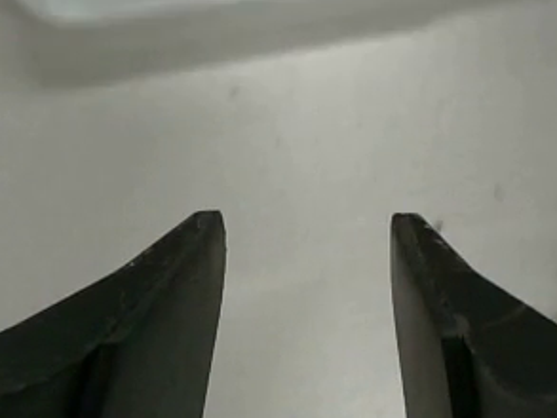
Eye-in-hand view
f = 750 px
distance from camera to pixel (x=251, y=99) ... 23.3 centimeters
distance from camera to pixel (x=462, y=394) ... 7.5 centimeters
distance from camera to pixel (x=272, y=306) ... 23.5 centimeters
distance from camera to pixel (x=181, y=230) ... 13.6 centimeters
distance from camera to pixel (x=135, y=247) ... 23.0 centimeters
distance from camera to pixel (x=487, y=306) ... 9.4 centimeters
